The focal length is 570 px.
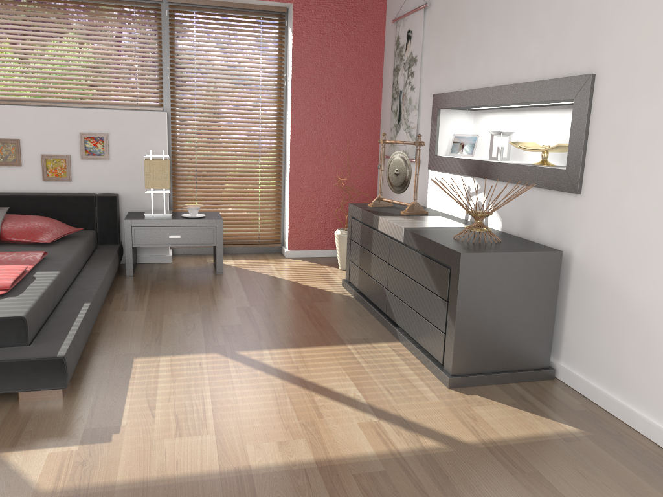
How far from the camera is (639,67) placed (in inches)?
86.5

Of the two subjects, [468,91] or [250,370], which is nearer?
[250,370]

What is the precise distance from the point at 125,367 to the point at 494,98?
236 cm

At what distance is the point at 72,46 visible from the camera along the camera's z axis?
4.45 metres

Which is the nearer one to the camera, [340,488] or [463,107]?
[340,488]

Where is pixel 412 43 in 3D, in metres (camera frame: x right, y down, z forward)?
(0.60, -1.52, 4.26)

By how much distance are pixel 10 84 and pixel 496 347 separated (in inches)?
160

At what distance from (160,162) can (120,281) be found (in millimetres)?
914

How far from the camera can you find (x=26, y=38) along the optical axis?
4361 millimetres

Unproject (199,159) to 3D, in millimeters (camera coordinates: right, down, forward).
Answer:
(-1136, -764, 4926)

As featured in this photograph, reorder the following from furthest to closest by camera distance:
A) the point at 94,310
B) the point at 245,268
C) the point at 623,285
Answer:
the point at 245,268 > the point at 94,310 > the point at 623,285

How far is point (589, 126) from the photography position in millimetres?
2470

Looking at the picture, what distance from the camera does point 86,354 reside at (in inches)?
108

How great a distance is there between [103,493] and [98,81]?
3.75 meters

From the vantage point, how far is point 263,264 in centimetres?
475

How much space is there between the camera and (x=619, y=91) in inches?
90.5

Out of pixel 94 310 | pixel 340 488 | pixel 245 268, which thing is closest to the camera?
pixel 340 488

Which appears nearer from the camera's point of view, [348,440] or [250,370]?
[348,440]

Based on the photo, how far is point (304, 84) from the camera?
15.7 ft

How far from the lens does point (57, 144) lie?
170 inches

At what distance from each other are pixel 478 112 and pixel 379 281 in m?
1.39

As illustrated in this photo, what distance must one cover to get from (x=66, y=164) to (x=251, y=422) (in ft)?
10.0

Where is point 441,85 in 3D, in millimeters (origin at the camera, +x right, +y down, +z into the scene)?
(737, -1093, 3855)
